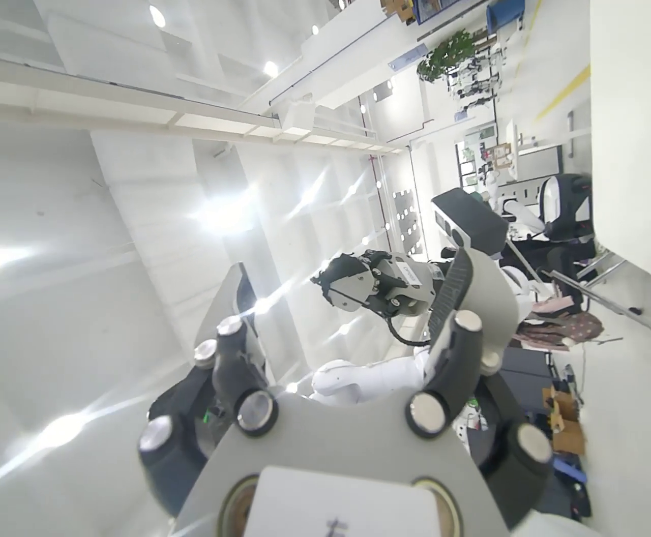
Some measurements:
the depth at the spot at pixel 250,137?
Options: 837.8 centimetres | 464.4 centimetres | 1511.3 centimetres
464.4 centimetres
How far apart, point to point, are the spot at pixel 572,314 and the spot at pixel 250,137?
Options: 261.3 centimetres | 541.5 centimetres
541.5 centimetres
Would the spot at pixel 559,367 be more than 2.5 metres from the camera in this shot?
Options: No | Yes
Yes
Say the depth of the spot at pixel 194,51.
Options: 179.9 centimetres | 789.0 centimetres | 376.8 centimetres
376.8 centimetres
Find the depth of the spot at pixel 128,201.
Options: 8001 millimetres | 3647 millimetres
3647 millimetres
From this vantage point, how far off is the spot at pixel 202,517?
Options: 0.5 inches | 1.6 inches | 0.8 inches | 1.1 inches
1.6 inches
